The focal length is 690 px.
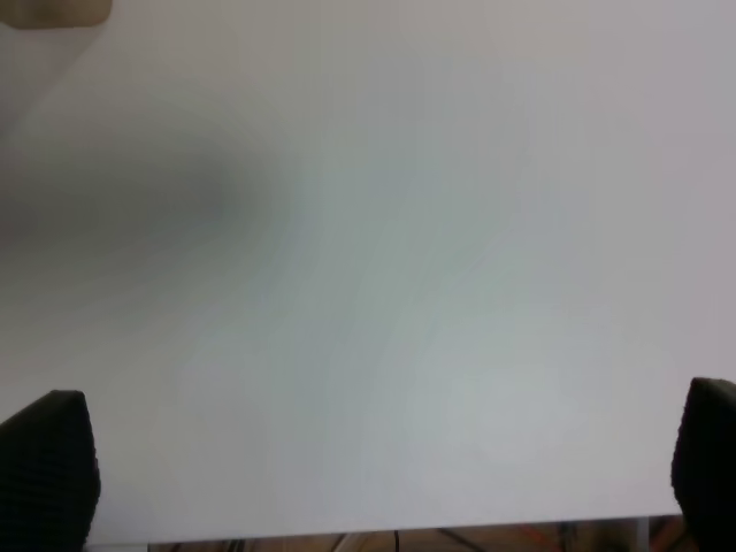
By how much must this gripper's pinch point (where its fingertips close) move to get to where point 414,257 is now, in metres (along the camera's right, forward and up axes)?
(0.013, 0.135, 0.039)

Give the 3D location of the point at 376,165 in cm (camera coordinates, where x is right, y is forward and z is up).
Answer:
(0.4, 25.1, 4.2)

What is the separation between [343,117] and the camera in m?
0.249

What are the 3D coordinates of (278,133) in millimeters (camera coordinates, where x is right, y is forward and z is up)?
(-31, 245, 52)

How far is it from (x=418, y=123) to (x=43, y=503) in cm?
18.9

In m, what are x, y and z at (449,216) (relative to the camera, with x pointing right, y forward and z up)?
(0.031, 0.257, 0.024)

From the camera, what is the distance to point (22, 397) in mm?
234

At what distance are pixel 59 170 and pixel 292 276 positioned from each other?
3.33 inches

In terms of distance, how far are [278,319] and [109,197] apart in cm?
7.0

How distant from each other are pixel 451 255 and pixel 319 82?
79 mm

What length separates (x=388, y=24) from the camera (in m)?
0.251

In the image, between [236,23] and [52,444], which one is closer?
[52,444]

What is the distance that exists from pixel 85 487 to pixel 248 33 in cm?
17.6

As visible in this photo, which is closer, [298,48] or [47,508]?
[47,508]

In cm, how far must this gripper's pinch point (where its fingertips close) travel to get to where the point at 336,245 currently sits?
13.8

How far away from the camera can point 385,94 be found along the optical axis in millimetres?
251

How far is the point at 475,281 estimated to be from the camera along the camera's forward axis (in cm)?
26.0

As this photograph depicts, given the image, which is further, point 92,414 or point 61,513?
point 92,414

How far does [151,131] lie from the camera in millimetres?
238

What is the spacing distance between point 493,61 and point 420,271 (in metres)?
0.083

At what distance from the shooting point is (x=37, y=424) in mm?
101

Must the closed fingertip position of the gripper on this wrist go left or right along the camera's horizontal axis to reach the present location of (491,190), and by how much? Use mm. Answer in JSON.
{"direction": "right", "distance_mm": 43}

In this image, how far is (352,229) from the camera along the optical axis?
0.821 ft

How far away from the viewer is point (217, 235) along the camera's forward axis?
0.242 m
